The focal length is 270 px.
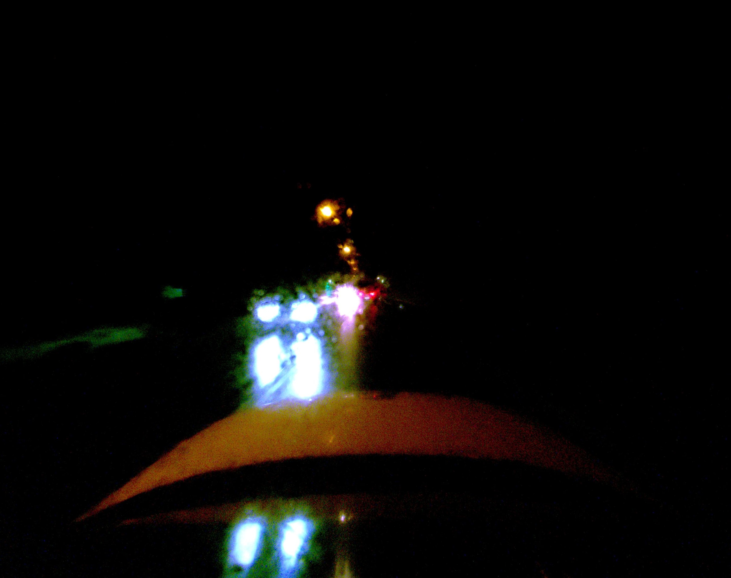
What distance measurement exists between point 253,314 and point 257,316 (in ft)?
0.82

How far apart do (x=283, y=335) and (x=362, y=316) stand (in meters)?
16.8

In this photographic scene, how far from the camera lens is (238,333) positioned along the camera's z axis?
10.2 m

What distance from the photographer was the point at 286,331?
41.1 feet

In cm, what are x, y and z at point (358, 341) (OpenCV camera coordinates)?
(-37, 161, 828)

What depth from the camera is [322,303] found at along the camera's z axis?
1309cm

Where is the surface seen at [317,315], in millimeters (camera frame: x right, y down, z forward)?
(-2519, 1331, 12942)

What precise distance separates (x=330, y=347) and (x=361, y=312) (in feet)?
69.7

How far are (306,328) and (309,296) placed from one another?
1.45 meters

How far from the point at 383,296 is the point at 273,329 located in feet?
58.0

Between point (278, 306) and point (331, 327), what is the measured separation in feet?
10.4

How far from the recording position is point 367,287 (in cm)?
2909

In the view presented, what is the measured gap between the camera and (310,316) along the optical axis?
1288 cm

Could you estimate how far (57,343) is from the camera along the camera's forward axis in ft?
19.1

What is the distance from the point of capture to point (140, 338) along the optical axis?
7.71m

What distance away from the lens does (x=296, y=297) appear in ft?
41.5

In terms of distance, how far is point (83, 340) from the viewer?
6305mm

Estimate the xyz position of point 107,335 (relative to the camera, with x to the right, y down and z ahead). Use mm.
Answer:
(-6664, 1191, 6921)
